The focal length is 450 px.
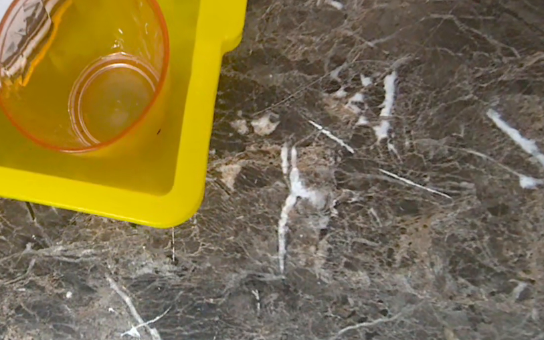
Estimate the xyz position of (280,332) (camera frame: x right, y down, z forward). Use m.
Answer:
(0.002, 0.088, 0.279)

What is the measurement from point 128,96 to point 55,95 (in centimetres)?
4.9

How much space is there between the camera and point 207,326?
274 mm

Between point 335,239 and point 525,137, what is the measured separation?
0.116m

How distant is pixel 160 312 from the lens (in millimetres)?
271

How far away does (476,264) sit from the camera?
29.8 centimetres

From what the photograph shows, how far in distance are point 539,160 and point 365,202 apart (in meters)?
0.094

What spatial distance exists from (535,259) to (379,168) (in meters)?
0.090

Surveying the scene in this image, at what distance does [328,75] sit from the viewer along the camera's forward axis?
29.9 centimetres

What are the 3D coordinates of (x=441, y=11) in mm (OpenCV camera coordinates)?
(94, -89, 311)

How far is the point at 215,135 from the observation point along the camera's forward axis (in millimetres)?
287

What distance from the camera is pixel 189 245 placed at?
27.7 centimetres

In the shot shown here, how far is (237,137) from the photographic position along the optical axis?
11.35 inches

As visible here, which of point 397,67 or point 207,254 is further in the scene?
point 397,67

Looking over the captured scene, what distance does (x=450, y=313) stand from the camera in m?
0.293

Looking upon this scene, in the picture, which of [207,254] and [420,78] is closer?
[207,254]

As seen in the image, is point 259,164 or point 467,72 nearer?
point 259,164

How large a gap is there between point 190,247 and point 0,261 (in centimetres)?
12.5

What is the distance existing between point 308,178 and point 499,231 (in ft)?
0.339

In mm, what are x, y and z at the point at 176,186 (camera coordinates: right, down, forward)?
(-39, 6, 183)

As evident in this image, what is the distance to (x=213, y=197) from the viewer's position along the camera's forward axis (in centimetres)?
28.2
